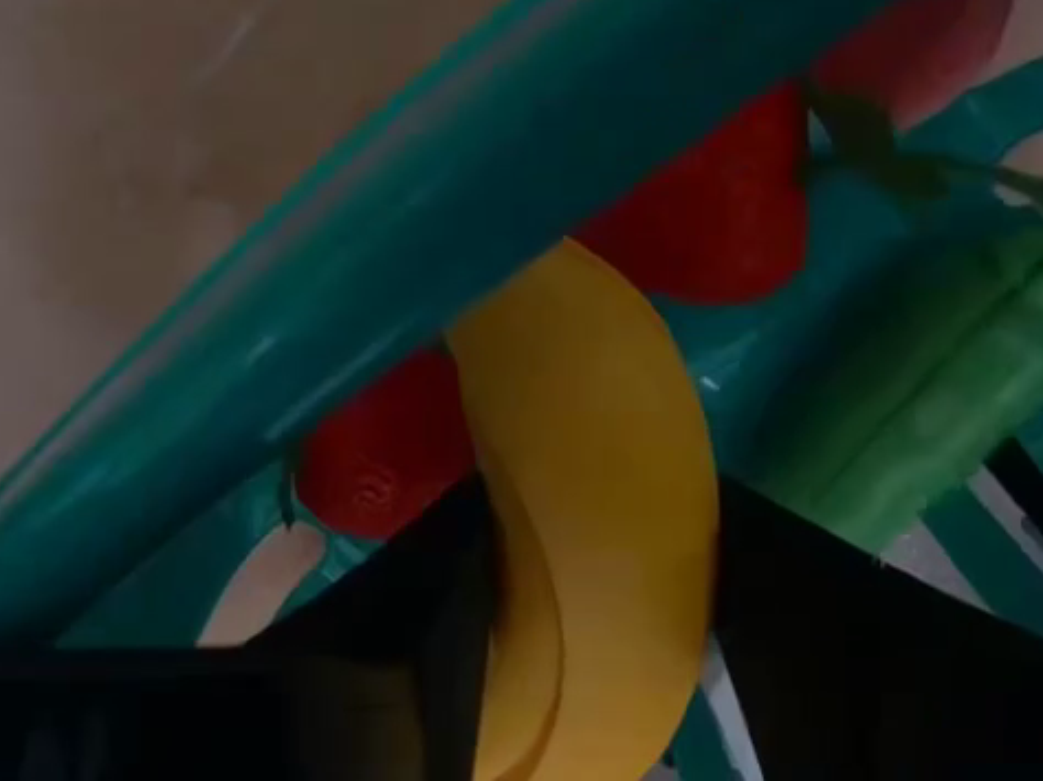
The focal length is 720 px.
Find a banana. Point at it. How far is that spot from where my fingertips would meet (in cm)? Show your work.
Where the fingertips would meet: at (599, 516), depth: about 11.0 cm
Banana: at (588, 432), depth: about 7.9 cm
Ahead = object depth - fingertip depth = 7.9 - 11.0 = -3.1 cm
Right of the fingertips: about -0.4 cm
Down from the fingertips: about -1.5 cm
Total distance = sqrt(ahead^2 + right^2 + down^2) = sqrt((-3.1)^2 + (-0.4)^2 + (-1.5)^2) = 3.5 cm
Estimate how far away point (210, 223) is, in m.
0.120
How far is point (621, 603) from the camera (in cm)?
8.5
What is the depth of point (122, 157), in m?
0.109
